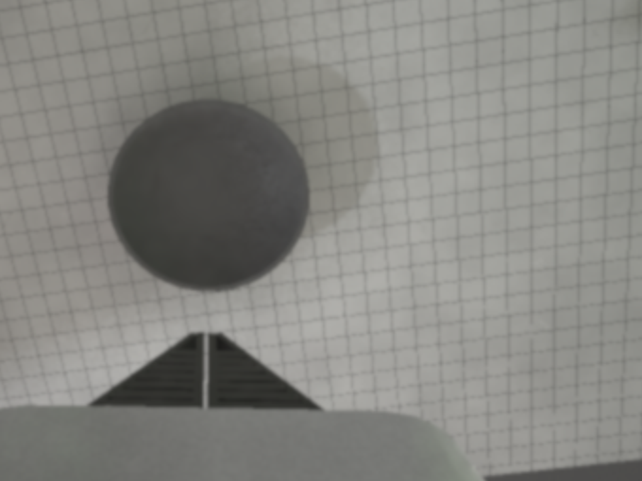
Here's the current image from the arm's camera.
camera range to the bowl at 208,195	0.262 m
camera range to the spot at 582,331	0.348 m
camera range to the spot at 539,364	0.353 m
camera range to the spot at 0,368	0.283 m
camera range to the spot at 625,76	0.287 m
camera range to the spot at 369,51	0.253 m
